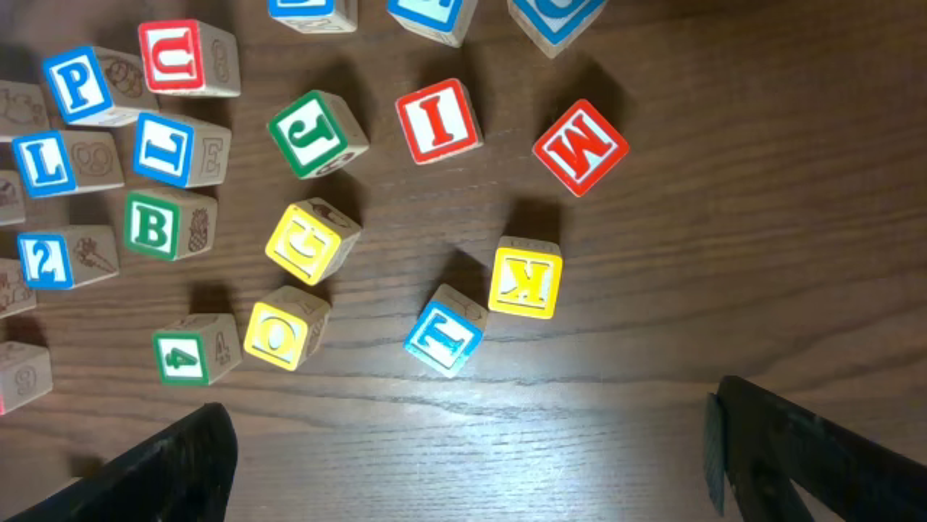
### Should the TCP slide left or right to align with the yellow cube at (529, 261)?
Right.

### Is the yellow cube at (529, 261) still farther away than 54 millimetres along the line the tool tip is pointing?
Yes.

